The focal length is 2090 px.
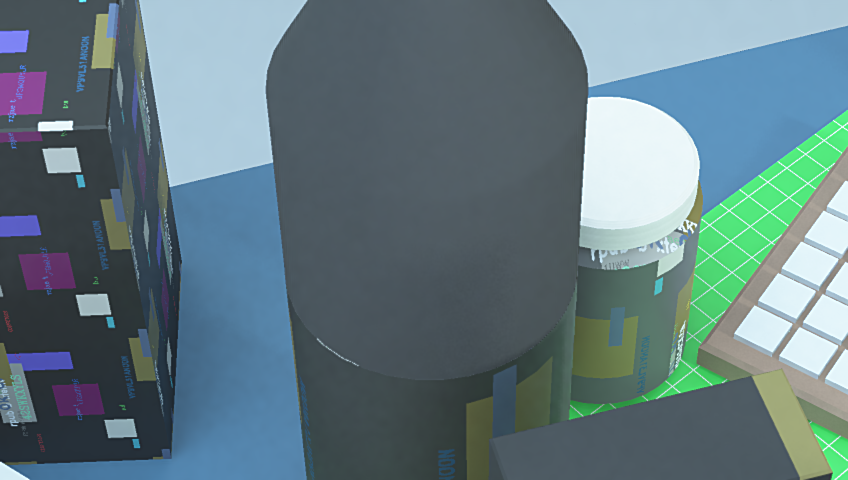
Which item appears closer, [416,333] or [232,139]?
[416,333]

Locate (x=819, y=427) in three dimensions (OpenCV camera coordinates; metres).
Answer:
(0.147, 0.070, 0.776)

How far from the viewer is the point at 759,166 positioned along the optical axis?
0.862 m

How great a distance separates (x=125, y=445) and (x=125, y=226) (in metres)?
0.122

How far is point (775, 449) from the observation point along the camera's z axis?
0.568m

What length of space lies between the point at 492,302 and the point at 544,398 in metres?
0.065

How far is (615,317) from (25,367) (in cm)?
20.7

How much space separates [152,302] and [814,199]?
0.890ft

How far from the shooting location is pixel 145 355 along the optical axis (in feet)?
2.374

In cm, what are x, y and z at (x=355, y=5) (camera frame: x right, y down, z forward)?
(-1.7, -5.9, 53.0)

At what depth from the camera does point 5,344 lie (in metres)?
0.716

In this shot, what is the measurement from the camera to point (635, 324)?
2.438 ft

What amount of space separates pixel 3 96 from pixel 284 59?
0.415ft

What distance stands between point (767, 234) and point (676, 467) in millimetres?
288

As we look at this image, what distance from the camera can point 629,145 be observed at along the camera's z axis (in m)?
0.728

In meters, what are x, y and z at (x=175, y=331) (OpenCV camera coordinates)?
(-0.095, 0.035, 0.801)

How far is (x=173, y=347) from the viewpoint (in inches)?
31.18

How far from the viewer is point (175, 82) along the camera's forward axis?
1.978 metres

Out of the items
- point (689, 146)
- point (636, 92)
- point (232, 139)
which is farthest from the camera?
point (232, 139)

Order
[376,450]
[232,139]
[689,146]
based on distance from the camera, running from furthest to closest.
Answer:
[232,139], [689,146], [376,450]

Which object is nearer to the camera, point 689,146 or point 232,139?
point 689,146

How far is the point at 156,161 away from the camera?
760 mm
